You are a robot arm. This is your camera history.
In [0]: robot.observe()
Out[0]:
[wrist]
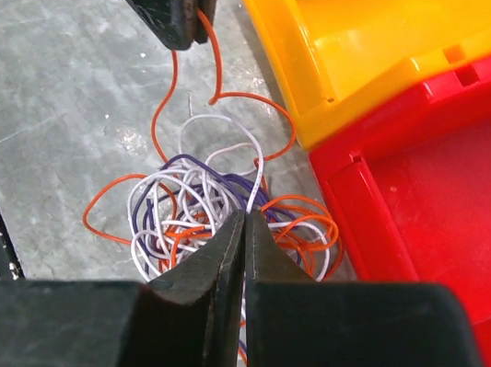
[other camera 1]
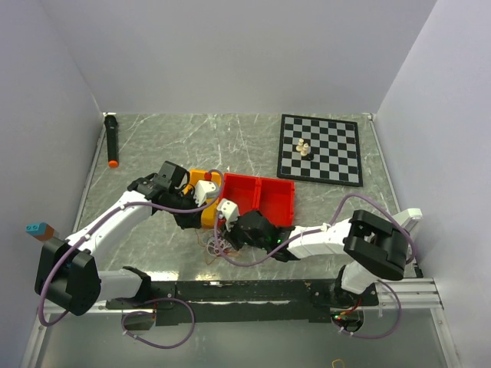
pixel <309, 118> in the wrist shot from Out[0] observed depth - 0.169 m
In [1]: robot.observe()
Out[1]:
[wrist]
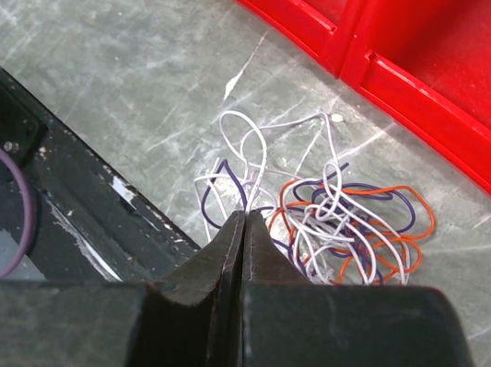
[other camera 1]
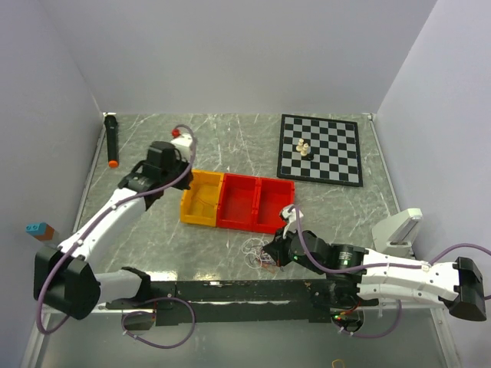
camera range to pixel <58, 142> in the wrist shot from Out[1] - 0.354 m
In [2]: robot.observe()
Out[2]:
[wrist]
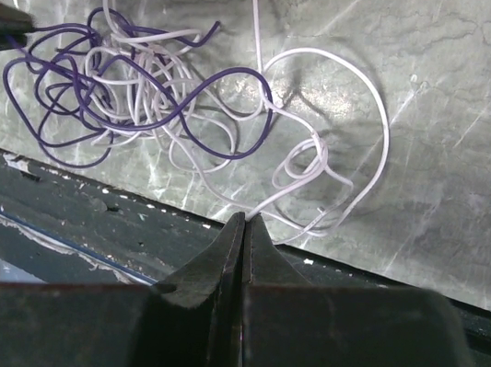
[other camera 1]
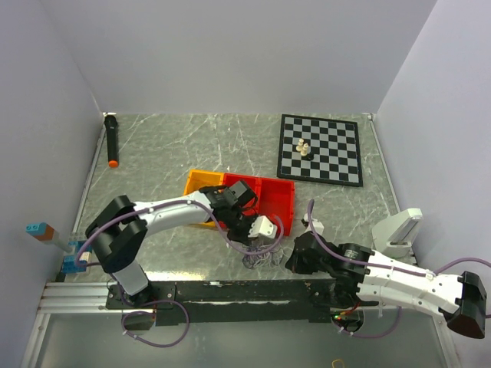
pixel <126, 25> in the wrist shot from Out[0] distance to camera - 0.232 m
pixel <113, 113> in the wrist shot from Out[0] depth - 0.222 m
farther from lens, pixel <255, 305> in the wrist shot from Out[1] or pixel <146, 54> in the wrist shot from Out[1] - pixel <146, 54> in the wrist shot from Out[1]
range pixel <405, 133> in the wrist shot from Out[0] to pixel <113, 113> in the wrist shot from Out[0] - 0.165 m
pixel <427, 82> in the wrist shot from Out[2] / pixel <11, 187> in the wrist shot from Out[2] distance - 0.313 m
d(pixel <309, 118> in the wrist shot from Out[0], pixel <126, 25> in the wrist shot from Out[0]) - 0.143 m
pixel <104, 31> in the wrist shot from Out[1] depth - 0.346 m
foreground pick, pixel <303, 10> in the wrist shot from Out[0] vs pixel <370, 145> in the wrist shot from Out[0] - pixel <370, 145> in the wrist shot from Out[0]
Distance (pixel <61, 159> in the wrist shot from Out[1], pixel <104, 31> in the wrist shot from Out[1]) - 0.130 m
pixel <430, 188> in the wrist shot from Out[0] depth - 0.194 m
